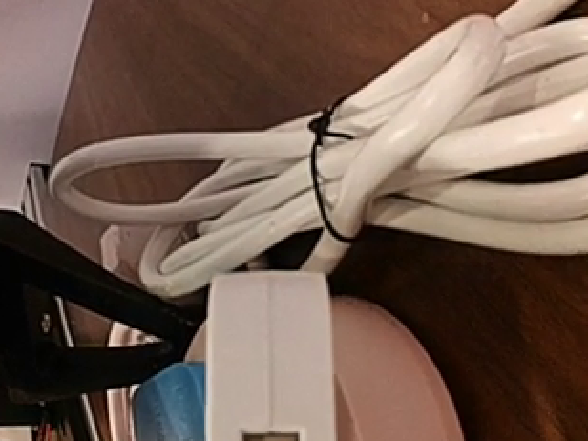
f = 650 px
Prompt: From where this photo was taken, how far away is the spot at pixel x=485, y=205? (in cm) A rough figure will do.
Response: 12

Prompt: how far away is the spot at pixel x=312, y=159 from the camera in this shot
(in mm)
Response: 147

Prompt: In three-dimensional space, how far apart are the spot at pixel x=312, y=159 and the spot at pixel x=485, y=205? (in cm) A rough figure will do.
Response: 4

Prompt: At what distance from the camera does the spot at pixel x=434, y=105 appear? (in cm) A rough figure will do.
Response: 10

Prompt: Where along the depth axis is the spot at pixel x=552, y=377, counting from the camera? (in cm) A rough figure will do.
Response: 12

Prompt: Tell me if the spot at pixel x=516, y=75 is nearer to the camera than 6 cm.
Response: no

